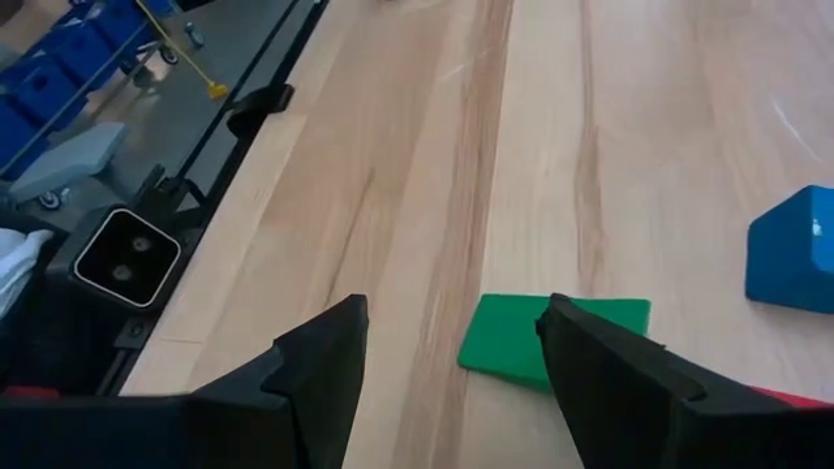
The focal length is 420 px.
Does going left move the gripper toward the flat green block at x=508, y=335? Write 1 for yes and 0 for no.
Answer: 0
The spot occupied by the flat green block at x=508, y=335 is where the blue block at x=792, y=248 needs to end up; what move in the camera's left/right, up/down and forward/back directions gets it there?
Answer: left: 3.0 inches, then down: 1.2 inches, then forward: 1.1 inches
